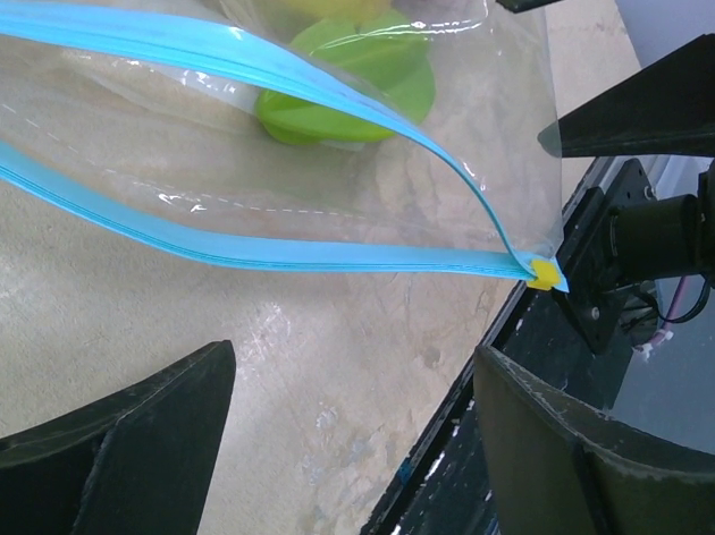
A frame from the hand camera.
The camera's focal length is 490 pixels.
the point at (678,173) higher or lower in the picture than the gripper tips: Higher.
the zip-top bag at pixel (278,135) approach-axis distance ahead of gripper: 11.3cm.
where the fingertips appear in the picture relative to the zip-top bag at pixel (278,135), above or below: Below.
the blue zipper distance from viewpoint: 9.9cm.
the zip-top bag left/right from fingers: Left: 3.7cm.
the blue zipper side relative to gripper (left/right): Left.
